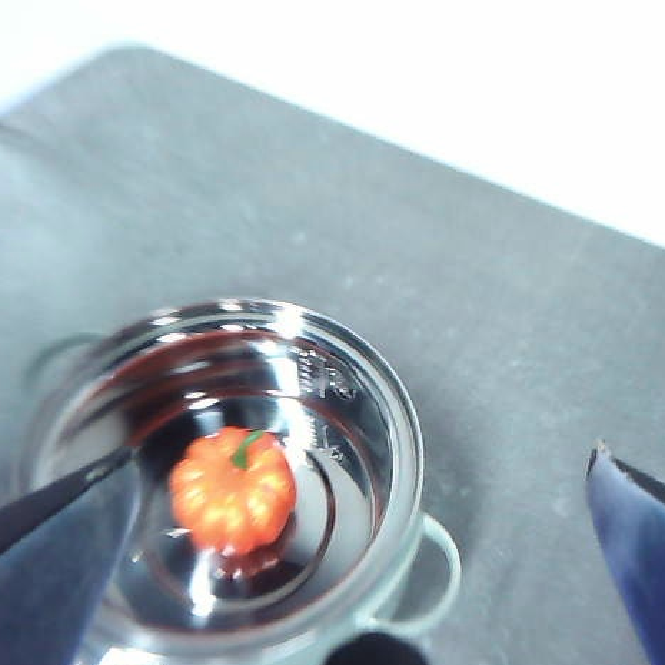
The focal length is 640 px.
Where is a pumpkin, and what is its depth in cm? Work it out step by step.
Pixel: (232, 491)
Endpoints: (208, 435), (257, 551)
Apparent span = sqrt((257 - 208)**2 + (551 - 435)**2) = 126 px
Actual span ~ 8.0 cm
Distance from the camera = focal length * actual span / apparent span = 640 * 8.0 / 126 = 40.6 cm
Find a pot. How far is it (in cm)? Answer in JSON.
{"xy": [368, 431], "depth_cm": 43.9}
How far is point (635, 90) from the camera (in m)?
0.60
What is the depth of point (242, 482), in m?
0.40
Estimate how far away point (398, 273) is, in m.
0.66
